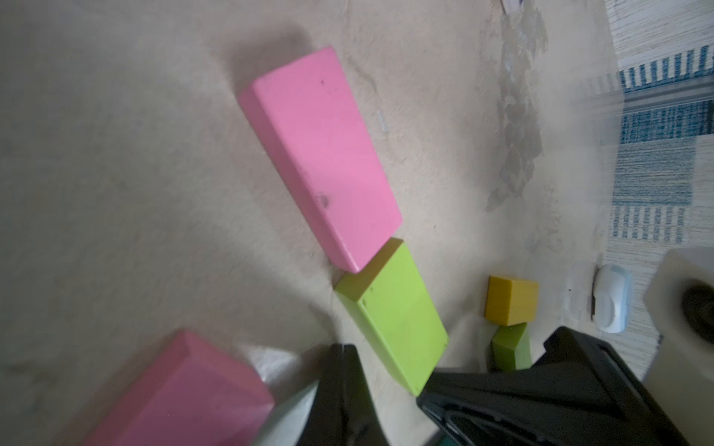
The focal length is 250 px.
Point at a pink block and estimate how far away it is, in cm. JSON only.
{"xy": [298, 106], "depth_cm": 6.5}
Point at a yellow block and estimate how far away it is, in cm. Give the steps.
Position in the image: (511, 302)
Edge pixels: (509, 325), (514, 278)
Span in the image = sqrt((514 - 509)**2 + (325 - 278)**2) = 47 px
Actual span ~ 2.9 cm
Distance = focal length * actual span / span in the image = 250 * 2.9 / 47 = 15.4 cm
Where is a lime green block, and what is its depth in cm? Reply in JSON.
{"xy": [511, 342], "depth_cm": 17.0}
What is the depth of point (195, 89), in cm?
6.0
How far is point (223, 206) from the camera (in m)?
0.066
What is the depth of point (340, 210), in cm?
7.5
